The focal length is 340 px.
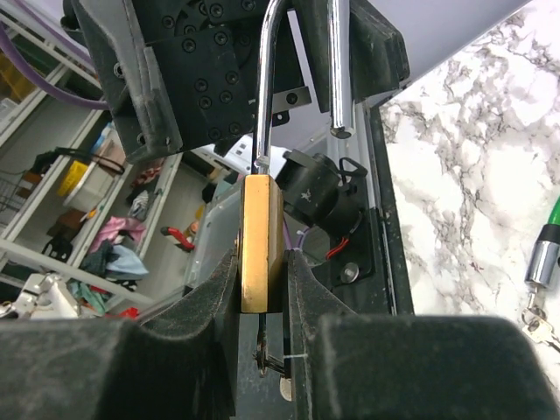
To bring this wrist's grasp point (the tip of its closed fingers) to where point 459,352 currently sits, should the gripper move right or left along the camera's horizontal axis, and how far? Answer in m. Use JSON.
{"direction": "right", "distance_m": 0.022}

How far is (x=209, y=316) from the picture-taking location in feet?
0.257

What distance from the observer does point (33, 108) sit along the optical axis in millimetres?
2161

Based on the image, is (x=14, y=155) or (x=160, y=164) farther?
(x=160, y=164)

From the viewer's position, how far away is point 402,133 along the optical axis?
0.544 metres

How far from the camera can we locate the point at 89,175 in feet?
6.617

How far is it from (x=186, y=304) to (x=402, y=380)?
6.7 cm

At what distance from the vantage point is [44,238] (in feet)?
6.483

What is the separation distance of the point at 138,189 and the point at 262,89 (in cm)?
268.6

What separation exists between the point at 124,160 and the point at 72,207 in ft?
1.408

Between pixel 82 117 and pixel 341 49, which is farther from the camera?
pixel 82 117

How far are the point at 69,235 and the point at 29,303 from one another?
0.988 meters

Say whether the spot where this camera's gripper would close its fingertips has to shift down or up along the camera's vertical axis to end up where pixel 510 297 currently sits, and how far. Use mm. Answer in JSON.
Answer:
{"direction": "down", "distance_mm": 60}

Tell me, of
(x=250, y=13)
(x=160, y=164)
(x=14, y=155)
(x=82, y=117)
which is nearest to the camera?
(x=250, y=13)

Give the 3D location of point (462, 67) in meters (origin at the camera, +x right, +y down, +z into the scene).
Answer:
(0.274, -0.221, 0.517)

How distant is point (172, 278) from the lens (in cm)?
228.8

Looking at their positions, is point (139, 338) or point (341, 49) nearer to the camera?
point (139, 338)

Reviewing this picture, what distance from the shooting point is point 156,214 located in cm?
224.1

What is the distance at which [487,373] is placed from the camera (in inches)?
1.15

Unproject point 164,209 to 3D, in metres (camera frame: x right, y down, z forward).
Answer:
(-0.892, -0.022, 2.577)

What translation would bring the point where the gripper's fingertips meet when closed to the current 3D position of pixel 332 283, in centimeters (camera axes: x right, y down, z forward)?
(7.7, 8.1, 34.0)

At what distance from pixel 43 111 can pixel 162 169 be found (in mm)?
841

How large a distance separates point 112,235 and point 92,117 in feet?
2.792

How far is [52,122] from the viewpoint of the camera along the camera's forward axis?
7.342 ft

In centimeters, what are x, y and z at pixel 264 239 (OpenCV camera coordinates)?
(-0.6, 0.8, 10.9)

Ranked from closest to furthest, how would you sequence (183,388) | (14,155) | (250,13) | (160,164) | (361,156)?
(183,388) → (250,13) → (361,156) → (14,155) → (160,164)

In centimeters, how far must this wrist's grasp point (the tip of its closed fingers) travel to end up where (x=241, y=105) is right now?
7.4
